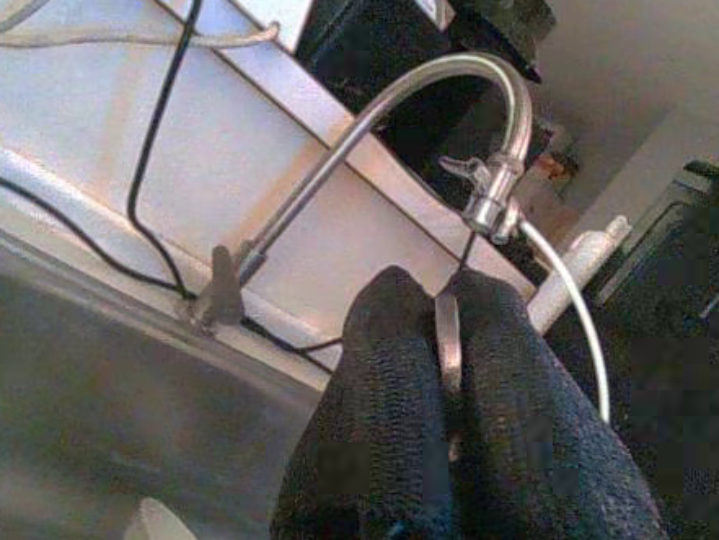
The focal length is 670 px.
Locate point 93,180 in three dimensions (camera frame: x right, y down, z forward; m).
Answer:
(-0.223, -0.075, 0.555)

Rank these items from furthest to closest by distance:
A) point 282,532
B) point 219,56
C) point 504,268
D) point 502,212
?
point 504,268 → point 219,56 → point 502,212 → point 282,532

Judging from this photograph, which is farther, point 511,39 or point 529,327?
point 511,39

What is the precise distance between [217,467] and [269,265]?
0.20 m

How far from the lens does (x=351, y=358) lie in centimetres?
7.4

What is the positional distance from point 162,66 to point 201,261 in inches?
7.25

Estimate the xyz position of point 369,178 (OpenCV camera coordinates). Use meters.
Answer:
(0.010, -0.090, 0.649)

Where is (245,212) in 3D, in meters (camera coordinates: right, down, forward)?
(-0.109, -0.054, 0.630)

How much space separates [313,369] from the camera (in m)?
0.72

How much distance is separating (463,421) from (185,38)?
43.2 centimetres

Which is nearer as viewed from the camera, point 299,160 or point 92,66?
point 92,66

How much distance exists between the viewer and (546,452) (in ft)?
0.21

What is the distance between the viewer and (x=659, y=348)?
647 millimetres

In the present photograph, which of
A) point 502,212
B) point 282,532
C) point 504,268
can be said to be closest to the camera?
point 282,532

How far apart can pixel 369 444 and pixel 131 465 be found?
56.2cm

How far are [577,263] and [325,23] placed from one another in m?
0.38

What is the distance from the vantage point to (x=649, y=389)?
636mm

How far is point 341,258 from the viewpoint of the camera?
708mm

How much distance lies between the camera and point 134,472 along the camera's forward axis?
570mm

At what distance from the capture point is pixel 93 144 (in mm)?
539

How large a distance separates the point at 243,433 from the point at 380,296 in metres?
0.55

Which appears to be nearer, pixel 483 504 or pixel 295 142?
pixel 483 504

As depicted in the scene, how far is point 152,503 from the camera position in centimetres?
51.7
